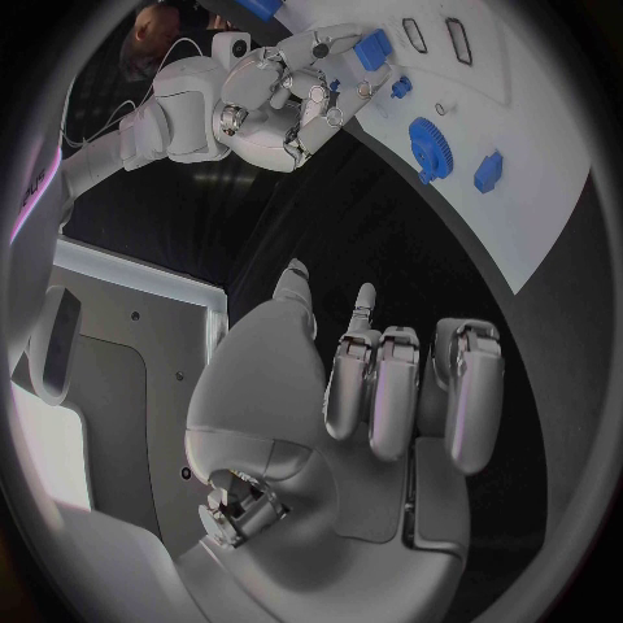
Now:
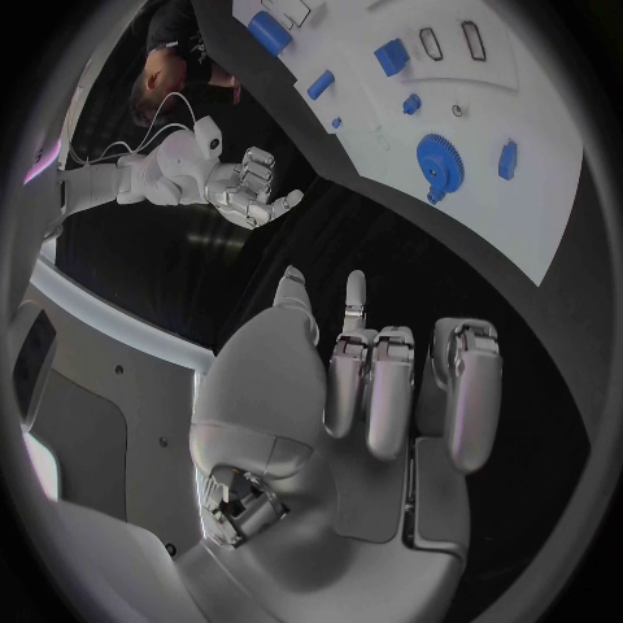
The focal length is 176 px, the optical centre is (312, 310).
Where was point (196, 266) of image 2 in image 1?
[205, 208]
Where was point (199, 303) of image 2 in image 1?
[209, 243]
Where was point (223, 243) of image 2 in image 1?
[232, 180]
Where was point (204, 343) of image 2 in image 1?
[214, 282]
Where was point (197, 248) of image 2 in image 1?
[204, 191]
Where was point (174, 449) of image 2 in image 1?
[190, 381]
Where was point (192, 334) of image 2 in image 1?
[204, 273]
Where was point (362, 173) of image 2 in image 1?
[367, 130]
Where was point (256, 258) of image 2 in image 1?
[265, 198]
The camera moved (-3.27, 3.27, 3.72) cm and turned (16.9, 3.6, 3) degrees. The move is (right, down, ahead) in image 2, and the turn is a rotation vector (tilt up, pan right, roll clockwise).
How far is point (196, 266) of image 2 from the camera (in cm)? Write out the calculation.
Same point in image 1: (205, 208)
Lens distortion: too large to triangulate
Estimated depth ≈ 110.0 cm
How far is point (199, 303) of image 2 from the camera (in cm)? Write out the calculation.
Same point in image 1: (209, 243)
Lens distortion: too large to triangulate
Estimated depth ≈ 129.5 cm
